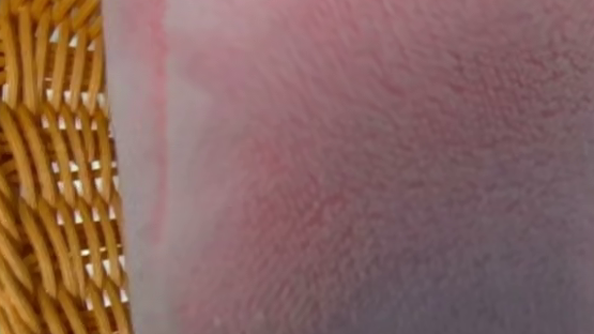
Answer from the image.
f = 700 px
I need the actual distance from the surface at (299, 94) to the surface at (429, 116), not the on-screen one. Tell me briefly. approx 12 mm
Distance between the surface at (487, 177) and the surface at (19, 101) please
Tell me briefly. Looks like 182 mm.
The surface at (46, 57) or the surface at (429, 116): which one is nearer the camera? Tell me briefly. The surface at (429, 116) is closer.
